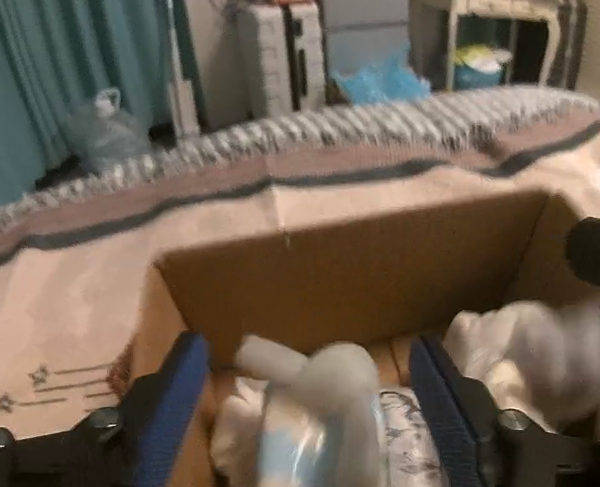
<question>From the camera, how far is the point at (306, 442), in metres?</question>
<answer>0.141 metres.</answer>
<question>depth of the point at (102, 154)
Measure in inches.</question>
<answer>53.7 inches.</answer>
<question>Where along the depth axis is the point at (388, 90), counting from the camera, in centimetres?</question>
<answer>130.7 centimetres.</answer>
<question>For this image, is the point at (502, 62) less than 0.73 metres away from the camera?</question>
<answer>Nope.</answer>
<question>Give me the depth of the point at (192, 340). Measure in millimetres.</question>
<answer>112 millimetres.</answer>
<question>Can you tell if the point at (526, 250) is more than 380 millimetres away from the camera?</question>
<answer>Nope.</answer>
